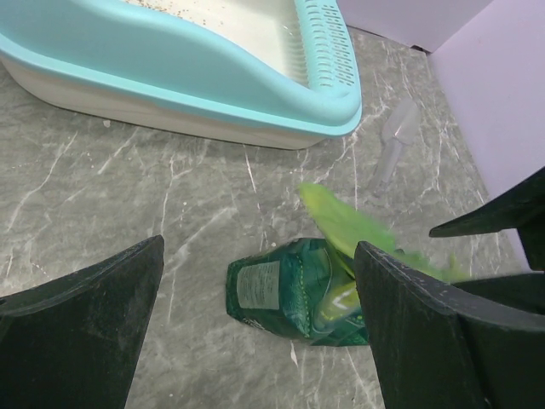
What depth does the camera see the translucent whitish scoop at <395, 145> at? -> 65.9 centimeters.
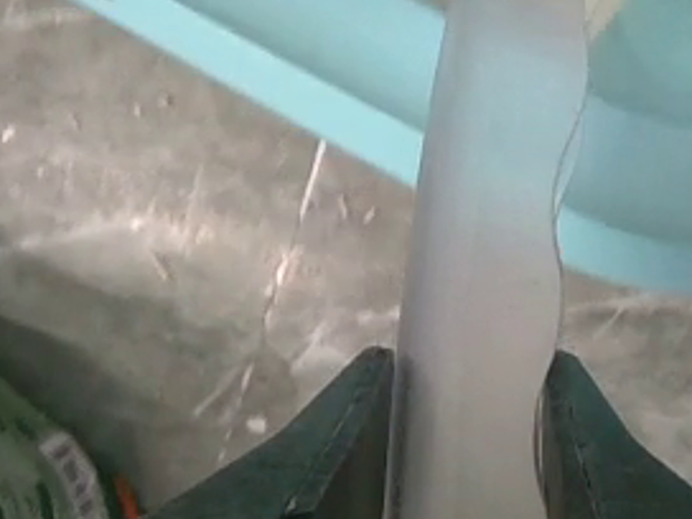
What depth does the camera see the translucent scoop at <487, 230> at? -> 14.3 centimeters.
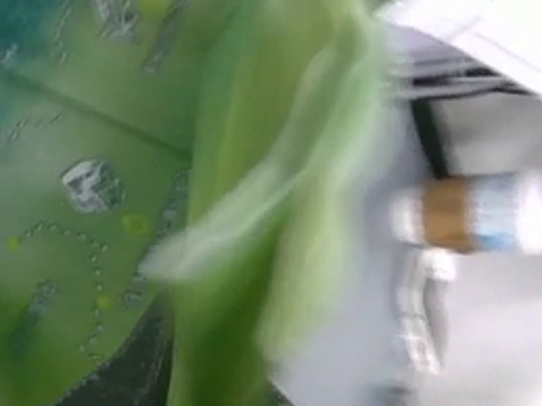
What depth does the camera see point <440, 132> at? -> 94.8 centimeters.
